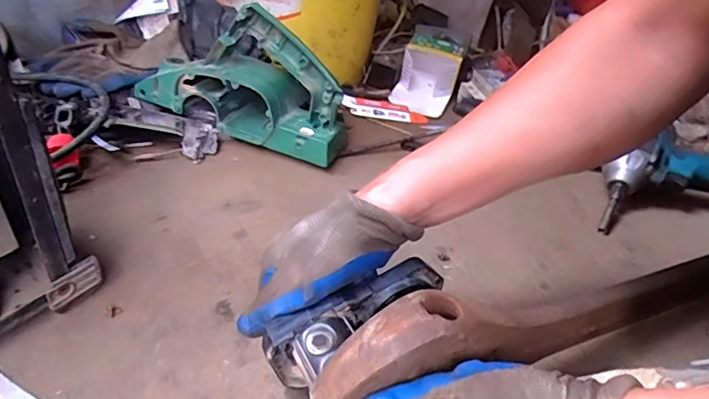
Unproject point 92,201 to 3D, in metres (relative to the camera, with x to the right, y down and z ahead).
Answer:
(-0.280, 0.002, 0.540)

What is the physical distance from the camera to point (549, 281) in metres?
0.539

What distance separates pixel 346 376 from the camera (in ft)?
0.929

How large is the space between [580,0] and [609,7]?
866 millimetres

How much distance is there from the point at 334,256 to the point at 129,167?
36.5 cm

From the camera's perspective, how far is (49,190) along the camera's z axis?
1.182 ft

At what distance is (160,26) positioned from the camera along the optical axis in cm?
74.6

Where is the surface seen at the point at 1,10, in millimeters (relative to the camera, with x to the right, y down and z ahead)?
(-462, -248, 656)

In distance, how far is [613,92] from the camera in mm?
335

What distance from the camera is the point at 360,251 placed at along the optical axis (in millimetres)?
349

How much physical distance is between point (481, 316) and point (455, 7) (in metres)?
0.831

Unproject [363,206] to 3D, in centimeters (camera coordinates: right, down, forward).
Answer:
(0.6, 0.5, 34.8)

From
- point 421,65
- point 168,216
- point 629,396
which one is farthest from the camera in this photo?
point 421,65

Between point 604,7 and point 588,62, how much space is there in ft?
0.135

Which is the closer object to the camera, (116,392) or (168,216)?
(116,392)

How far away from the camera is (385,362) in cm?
28.0

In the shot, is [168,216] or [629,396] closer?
[629,396]

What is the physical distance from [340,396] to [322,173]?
15.14 inches

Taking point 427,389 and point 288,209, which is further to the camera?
point 288,209

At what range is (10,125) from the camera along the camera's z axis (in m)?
0.319

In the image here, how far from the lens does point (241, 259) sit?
1.615 feet

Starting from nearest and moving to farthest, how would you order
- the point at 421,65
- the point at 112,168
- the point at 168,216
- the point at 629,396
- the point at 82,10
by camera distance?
the point at 629,396 → the point at 168,216 → the point at 112,168 → the point at 82,10 → the point at 421,65

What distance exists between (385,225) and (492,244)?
0.836ft
